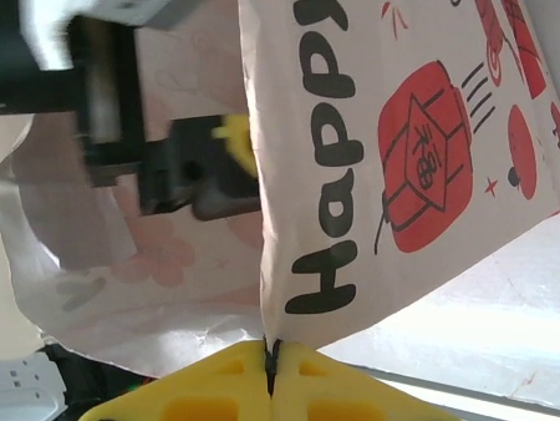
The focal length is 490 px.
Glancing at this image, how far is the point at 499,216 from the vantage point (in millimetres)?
177

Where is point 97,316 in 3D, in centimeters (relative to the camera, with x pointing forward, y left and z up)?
(18.0, 6.7, -3.9)

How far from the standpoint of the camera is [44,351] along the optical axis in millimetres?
501

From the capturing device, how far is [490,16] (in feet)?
0.660

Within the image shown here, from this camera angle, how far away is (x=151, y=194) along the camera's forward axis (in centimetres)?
15.4

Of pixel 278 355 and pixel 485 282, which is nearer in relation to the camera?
pixel 278 355

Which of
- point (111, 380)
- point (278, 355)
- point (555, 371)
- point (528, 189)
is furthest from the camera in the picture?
point (111, 380)

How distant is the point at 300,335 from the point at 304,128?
4.1 centimetres

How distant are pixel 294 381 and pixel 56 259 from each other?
12.9 centimetres

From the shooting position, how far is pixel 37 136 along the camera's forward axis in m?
0.175

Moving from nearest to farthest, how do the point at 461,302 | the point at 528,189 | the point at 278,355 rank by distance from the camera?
the point at 278,355 < the point at 528,189 < the point at 461,302

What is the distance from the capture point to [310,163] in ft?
0.316

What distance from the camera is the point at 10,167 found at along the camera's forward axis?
0.553ft

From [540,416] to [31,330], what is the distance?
0.781m

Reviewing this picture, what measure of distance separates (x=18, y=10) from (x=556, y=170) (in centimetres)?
23.3

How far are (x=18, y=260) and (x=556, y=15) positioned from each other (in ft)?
0.969

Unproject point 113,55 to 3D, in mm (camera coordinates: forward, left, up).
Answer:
(141, 49, 46)

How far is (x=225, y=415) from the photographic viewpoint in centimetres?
7.0

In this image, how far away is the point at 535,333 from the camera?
0.306 m

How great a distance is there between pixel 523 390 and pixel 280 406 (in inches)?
11.99

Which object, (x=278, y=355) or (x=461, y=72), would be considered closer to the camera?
(x=278, y=355)

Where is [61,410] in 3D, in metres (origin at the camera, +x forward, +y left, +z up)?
(0.483, 0.217, -0.198)
